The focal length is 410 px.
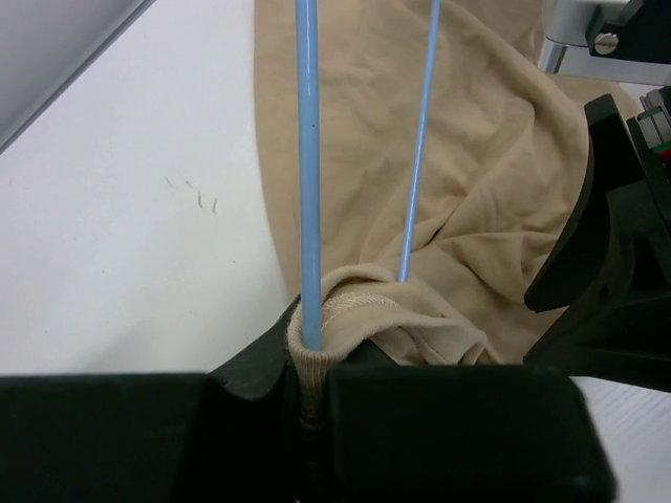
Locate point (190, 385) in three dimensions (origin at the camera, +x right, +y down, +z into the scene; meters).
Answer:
(-0.013, 0.012, 0.036)

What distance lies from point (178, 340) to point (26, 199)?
0.791ft

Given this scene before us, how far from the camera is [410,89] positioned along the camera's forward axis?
0.351 meters

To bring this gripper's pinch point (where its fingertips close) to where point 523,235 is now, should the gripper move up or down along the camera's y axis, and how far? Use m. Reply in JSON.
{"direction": "up", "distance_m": 0.031}

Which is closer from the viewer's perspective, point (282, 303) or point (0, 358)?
point (282, 303)

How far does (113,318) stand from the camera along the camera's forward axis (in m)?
0.395

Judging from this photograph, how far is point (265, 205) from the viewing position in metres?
0.379

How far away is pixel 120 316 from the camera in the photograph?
0.393 metres

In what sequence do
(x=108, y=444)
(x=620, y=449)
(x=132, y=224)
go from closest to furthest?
(x=108, y=444)
(x=620, y=449)
(x=132, y=224)

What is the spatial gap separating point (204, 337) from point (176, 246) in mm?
92

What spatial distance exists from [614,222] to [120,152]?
43.9 centimetres

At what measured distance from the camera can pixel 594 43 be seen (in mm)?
110

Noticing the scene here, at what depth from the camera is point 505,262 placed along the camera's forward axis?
11.50 inches

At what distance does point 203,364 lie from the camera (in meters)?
0.369

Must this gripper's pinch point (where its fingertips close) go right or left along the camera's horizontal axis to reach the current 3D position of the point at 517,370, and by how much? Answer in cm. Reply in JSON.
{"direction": "right", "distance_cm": 2.2}

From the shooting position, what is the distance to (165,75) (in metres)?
0.426

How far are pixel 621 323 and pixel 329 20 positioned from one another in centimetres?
34.8

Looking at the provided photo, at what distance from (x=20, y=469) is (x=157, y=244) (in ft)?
1.310

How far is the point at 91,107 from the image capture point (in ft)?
1.440

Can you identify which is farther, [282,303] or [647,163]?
[282,303]

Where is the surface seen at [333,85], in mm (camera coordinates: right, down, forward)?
(-5, -150, 370)

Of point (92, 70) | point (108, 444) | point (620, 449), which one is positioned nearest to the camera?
point (108, 444)

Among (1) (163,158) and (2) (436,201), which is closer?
(2) (436,201)

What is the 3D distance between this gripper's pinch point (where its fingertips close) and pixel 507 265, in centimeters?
18.9

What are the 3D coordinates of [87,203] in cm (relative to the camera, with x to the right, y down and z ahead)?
(-26.0, -5.0, 42.1)

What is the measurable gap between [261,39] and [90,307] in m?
0.310

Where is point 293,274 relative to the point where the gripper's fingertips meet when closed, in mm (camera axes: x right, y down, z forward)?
(-33, 1, 208)
